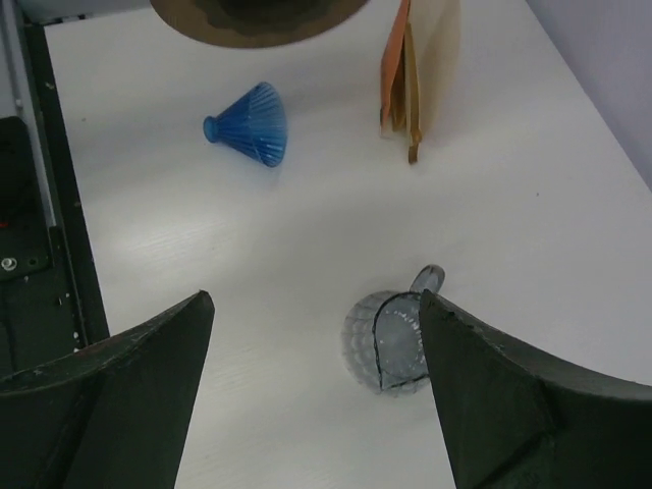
Find the grey handled mug and give the pixel.
<393, 342>
